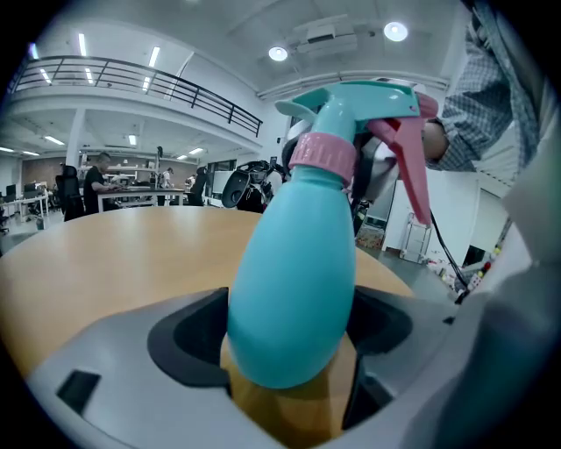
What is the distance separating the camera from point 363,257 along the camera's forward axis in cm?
31.2

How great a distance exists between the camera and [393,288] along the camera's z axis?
0.179m

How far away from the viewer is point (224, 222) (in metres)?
0.441

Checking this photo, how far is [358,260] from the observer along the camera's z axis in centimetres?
29.6

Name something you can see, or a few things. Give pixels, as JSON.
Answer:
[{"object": "spray bottle", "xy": [293, 280]}]
